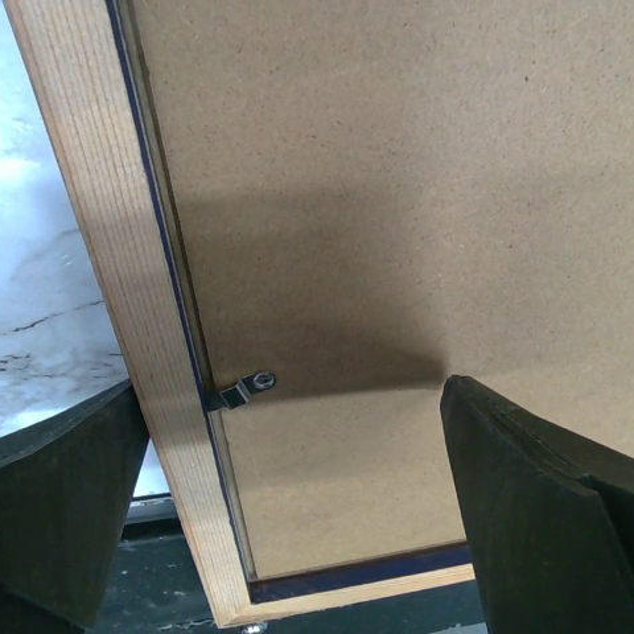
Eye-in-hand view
The straight-line distance between the gripper tips and the small metal clip is 18 millimeters.
